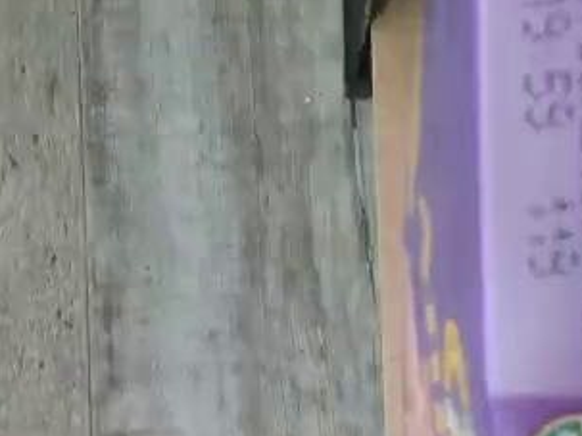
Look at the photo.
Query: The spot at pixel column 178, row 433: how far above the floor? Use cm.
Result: It's 0 centimeters up.
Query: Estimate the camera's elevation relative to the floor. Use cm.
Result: It's 37 centimeters up.
